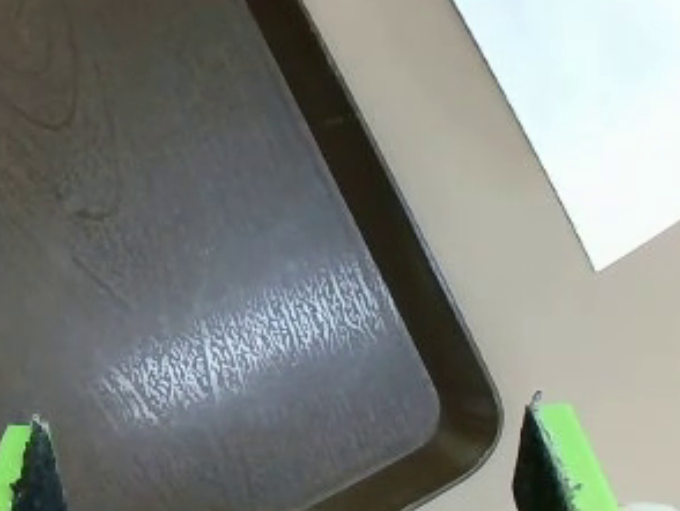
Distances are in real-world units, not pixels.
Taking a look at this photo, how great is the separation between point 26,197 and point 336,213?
0.153 m

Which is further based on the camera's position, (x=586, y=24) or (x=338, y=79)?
(x=586, y=24)

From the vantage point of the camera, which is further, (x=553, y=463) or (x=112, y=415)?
(x=112, y=415)

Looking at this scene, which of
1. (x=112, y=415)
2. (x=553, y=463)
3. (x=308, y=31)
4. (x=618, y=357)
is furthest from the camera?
(x=618, y=357)

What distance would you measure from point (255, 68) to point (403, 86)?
0.267ft

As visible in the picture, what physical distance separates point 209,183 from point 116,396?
112 millimetres

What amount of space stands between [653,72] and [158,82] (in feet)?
0.997

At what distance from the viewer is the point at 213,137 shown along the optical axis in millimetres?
407

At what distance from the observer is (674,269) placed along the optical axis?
469 millimetres

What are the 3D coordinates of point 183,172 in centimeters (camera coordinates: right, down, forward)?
(-7.6, -4.0, 39.9)

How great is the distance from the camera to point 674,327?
1.516 ft

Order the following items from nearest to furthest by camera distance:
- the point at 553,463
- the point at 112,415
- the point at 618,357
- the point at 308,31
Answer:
the point at 553,463 < the point at 112,415 < the point at 308,31 < the point at 618,357

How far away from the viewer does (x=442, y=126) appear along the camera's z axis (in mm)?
444

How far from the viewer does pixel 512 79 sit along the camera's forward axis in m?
0.462

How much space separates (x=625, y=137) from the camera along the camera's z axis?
1.562ft

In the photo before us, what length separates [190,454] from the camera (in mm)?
376

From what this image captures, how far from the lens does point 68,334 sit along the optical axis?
1.215 ft

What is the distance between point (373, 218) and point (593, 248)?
13.4cm

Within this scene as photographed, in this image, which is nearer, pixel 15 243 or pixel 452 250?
pixel 15 243

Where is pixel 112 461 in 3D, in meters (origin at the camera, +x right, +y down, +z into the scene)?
(-0.103, 0.096, 0.365)

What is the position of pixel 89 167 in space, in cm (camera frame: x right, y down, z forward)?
(-12.1, -4.2, 38.7)

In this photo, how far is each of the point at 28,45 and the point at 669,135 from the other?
0.375 m

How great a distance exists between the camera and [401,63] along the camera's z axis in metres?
0.445
